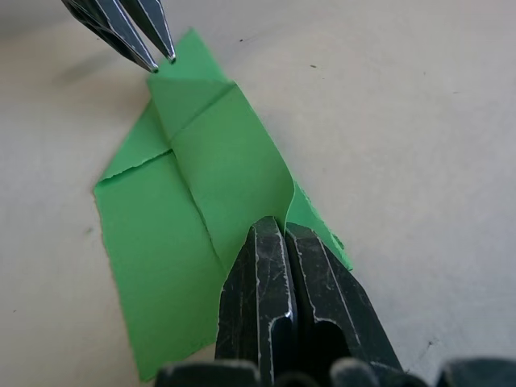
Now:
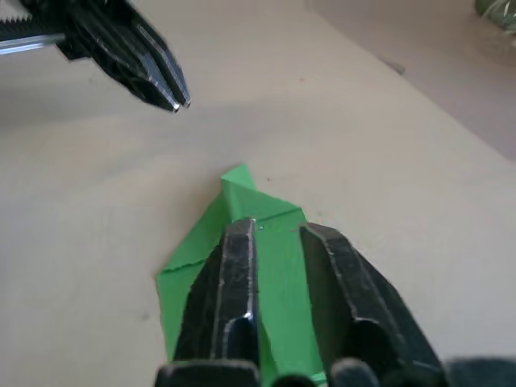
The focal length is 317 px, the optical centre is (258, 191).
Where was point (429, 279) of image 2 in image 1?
[481, 116]
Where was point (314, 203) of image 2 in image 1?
[296, 50]
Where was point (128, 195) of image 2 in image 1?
[53, 96]
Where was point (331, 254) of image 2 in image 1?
on the gripper
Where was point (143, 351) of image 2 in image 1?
[80, 277]
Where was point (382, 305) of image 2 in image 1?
on the gripper
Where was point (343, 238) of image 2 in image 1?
on the gripper
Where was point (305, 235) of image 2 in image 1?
on the gripper
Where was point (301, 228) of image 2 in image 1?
on the gripper
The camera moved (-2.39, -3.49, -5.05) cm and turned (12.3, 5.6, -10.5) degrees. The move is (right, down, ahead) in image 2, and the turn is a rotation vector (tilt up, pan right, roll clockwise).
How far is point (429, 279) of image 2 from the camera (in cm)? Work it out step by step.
In image 1: (481, 116)
Lens distortion: small
With the camera's turn undone = (481, 116) rotated by (-12.3, -5.6, 10.5) degrees = (438, 223)
Disparity in y = 223 - 279 = -56 px
Pixels from centre = 223 - 191 = 32 px
Depth = (focal length * move down - pixels from centre * move ahead) / disparity = (317 * (-3.49) - 32 * (-5.05)) / (-56) = (-1106.33 - (-161.6)) / (-56) = -944.73 / (-56) = 16.9 cm
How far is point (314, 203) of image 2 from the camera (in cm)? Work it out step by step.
In image 1: (296, 50)
Lens distortion: small
With the camera's turn undone = (296, 50) rotated by (-12.3, -5.6, 10.5) degrees = (281, 132)
Disparity in y = 132 - 203 = -71 px
Pixels from centre = 132 - 191 = -59 px
Depth = (focal length * move down - pixels from centre * move ahead) / disparity = (317 * (-3.49) - (-59) * (-5.05)) / (-71) = (-1106.33 - 297.95) / (-71) = -1404.28 / (-71) = 19.8 cm
